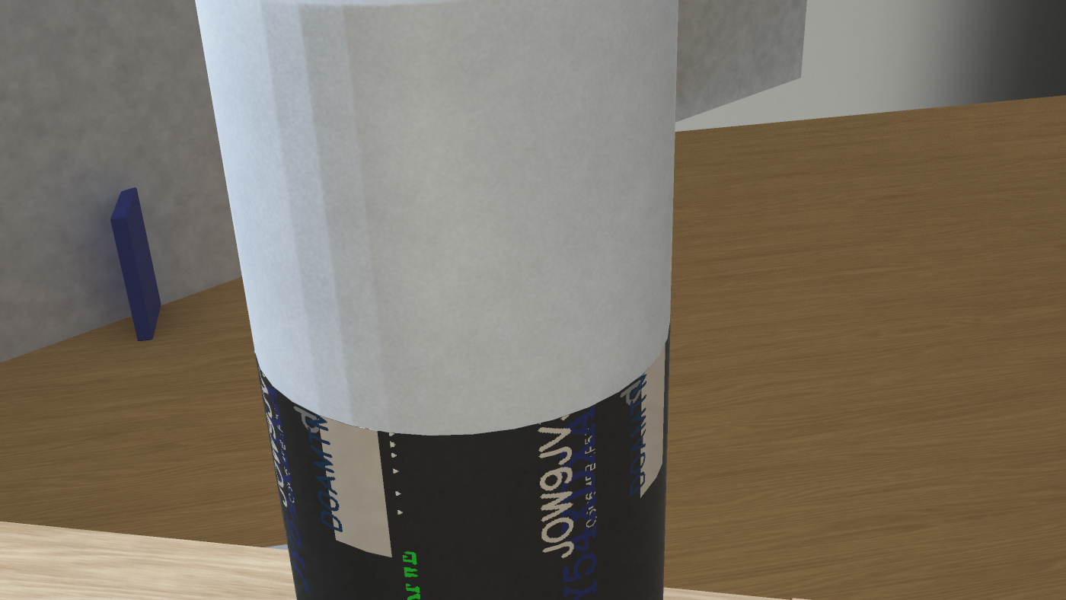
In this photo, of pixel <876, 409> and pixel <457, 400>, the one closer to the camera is pixel <457, 400>.
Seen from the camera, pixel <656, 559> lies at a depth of twenty-five centimetres.
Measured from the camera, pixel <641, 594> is twenty-five centimetres away.
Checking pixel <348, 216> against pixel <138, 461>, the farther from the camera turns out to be pixel <138, 461>.
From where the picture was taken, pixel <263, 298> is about twenty-one centimetres away.
